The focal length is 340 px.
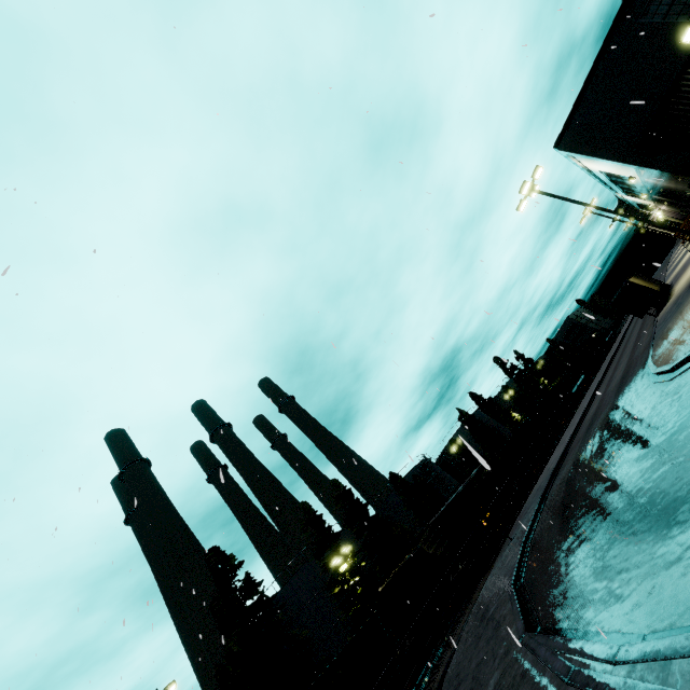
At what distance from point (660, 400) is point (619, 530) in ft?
24.7

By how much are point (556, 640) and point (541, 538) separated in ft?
38.4

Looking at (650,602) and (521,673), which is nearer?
(650,602)

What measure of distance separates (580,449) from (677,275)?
100 feet

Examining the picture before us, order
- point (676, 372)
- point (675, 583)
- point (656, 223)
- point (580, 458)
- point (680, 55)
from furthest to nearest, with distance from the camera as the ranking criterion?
point (580, 458)
point (656, 223)
point (676, 372)
point (680, 55)
point (675, 583)

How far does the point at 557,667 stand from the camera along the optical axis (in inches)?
264

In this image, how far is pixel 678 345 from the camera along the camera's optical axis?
51.3ft

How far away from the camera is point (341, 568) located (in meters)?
31.8

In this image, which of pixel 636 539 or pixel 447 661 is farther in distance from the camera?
pixel 447 661

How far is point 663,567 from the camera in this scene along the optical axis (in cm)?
629

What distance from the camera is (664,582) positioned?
5977 mm

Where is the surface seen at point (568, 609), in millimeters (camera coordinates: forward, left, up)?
(8898, -5770, -6827)

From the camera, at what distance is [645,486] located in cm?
950

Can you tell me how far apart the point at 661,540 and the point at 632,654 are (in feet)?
9.86

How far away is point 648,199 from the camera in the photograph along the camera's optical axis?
28.0 meters

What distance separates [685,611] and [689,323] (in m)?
16.9

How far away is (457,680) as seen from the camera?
13.2 m

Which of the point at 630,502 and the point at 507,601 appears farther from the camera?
the point at 507,601

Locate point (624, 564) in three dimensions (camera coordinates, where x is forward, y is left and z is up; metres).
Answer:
(7.71, -6.26, -4.91)

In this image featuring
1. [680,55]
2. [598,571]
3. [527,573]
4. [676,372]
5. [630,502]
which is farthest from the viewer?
[527,573]

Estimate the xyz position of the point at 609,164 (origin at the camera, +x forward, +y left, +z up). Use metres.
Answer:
(15.51, -11.90, 8.12)

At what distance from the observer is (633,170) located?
1545cm

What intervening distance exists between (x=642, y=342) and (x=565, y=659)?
3466 cm
